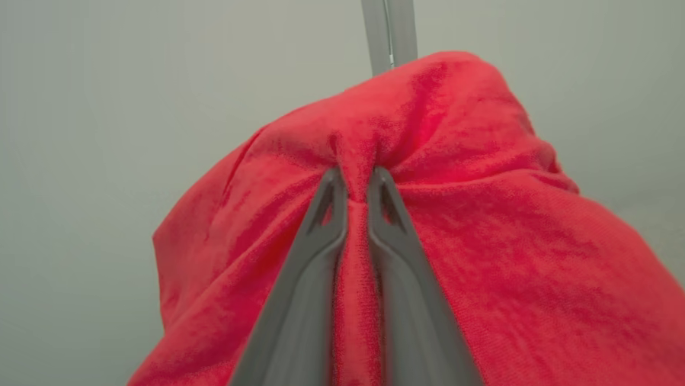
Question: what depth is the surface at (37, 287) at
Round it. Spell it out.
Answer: fifty-nine centimetres

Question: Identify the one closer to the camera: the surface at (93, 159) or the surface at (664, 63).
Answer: the surface at (93, 159)

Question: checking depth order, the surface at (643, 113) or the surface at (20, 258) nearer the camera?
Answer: the surface at (20, 258)

